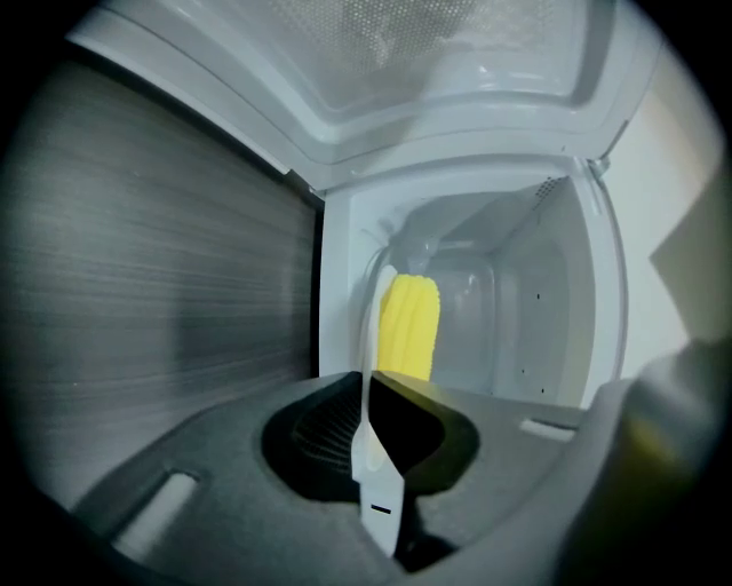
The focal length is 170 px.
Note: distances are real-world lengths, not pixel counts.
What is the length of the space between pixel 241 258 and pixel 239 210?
3.3cm

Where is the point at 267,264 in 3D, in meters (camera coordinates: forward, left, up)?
(0.119, 0.074, 0.020)

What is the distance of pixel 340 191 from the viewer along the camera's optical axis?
0.463 ft

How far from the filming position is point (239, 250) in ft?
0.323

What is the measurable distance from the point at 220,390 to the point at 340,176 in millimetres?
178

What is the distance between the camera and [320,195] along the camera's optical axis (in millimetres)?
147

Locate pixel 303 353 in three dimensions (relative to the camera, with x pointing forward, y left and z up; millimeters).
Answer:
(150, 58, -57)

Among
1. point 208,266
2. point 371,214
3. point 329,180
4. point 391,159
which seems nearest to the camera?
point 208,266

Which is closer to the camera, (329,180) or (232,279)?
(232,279)

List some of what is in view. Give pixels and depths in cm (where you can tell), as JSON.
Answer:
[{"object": "corn", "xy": [408, 326], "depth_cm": 13.3}, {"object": "white plate", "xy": [368, 458]}]

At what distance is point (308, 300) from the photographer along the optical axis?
0.158m

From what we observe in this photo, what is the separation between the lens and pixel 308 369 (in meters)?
0.153

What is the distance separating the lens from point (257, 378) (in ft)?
0.350

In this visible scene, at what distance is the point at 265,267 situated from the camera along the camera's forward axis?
0.387 feet

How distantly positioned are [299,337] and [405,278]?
107 millimetres

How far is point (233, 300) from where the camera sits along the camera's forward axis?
9.6 centimetres

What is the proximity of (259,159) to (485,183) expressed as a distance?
0.581 ft

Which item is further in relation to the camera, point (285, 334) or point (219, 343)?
point (285, 334)
